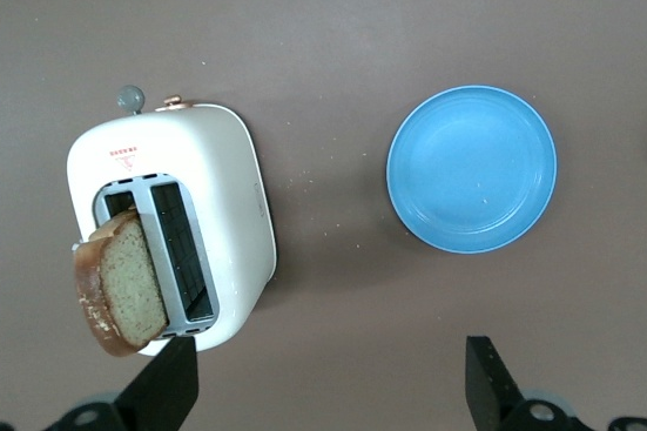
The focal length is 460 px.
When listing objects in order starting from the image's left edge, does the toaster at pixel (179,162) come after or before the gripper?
before
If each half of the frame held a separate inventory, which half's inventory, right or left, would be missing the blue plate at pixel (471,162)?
left
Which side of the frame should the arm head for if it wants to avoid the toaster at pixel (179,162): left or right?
right
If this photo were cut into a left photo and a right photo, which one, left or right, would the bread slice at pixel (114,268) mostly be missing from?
right
